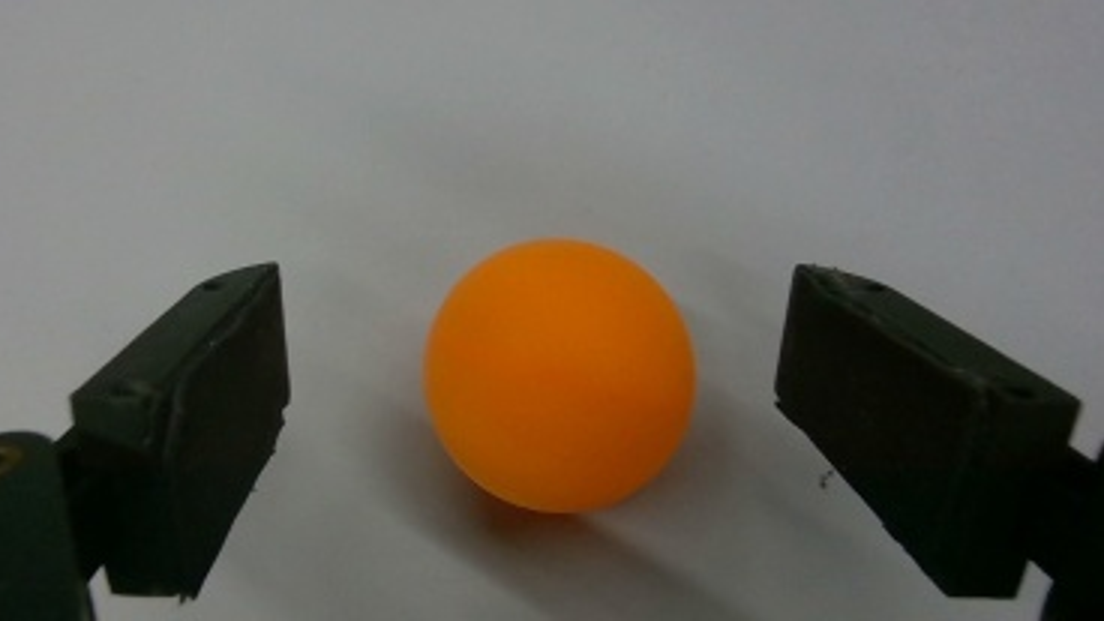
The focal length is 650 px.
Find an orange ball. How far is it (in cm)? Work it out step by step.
Location: (562, 358)
Opposite edges: (424, 376), (694, 376)
Apparent span = 694 - 424 = 270 px
Physical span: about 3.8 cm
Distance from the camera = focal length * physical span / apparent span = 650 * 3.8 / 270 = 9.1 cm
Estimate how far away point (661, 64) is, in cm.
15.0
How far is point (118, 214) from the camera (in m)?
0.141
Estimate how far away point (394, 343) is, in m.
0.124
